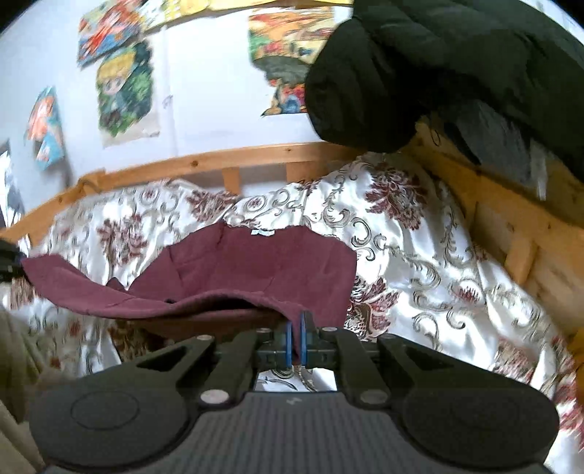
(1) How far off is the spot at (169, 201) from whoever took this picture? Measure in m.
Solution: Depth: 0.723 meters.
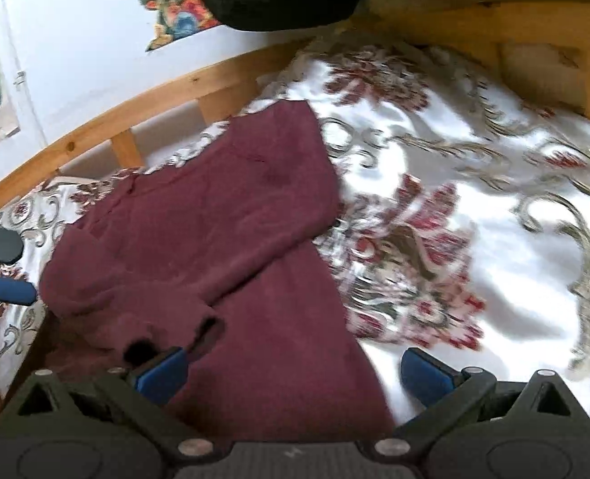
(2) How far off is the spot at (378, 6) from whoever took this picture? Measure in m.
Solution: Depth: 0.537 meters.
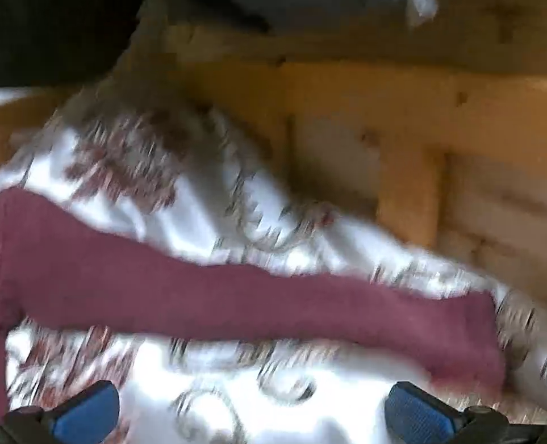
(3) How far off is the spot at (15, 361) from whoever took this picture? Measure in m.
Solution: Depth: 0.283 meters.
